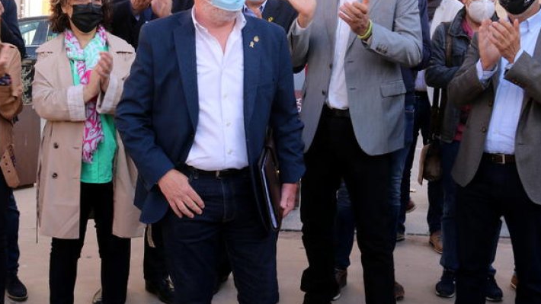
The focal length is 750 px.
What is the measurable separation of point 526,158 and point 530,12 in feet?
2.35

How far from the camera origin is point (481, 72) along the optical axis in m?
3.59

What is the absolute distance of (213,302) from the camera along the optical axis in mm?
4503

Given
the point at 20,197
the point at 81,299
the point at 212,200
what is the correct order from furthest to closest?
the point at 20,197, the point at 81,299, the point at 212,200

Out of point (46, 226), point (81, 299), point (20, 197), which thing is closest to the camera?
point (46, 226)

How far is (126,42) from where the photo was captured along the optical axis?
12.9 ft

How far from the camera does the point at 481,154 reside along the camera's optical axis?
3676 mm

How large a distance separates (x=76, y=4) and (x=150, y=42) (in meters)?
0.84

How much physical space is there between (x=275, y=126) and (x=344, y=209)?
1.56m

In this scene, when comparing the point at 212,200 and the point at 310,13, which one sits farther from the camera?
the point at 310,13

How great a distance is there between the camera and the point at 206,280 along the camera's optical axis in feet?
10.1

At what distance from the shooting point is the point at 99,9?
11.9ft

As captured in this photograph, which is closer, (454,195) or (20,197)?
(454,195)

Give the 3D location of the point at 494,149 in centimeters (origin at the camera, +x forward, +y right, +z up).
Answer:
(367, 105, 1)

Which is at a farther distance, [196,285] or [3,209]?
[3,209]

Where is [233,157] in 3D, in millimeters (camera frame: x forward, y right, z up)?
(2992, -148, -21)

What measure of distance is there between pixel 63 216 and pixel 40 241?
1.97 metres

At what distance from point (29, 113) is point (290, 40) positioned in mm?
2700

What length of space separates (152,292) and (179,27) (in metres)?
2.11

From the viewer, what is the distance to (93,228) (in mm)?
5726

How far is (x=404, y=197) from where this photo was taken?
5799 mm

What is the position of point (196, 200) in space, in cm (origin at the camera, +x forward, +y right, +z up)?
(292, -29, -19)

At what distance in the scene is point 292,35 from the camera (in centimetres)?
375
